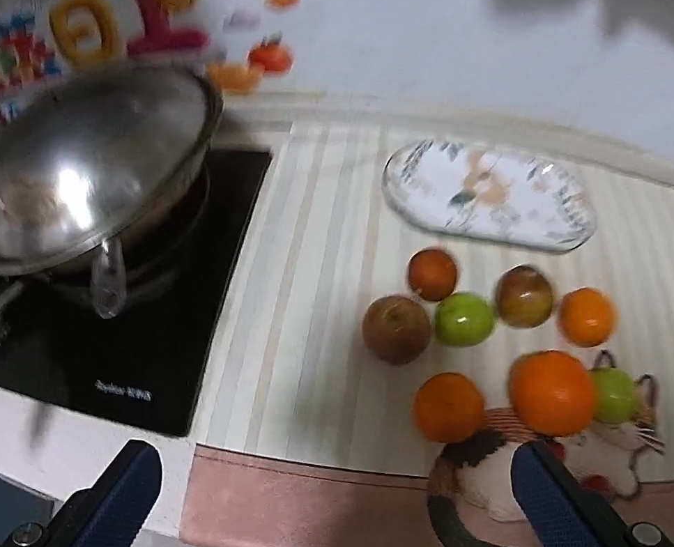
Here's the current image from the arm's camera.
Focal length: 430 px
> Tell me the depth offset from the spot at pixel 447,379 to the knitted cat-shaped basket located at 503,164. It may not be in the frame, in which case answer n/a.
n/a
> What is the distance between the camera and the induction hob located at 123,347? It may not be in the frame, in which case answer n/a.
391 mm.
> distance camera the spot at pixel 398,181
508 mm.
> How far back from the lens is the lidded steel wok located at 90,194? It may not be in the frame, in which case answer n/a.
305 mm.
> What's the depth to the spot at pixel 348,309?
418 mm.
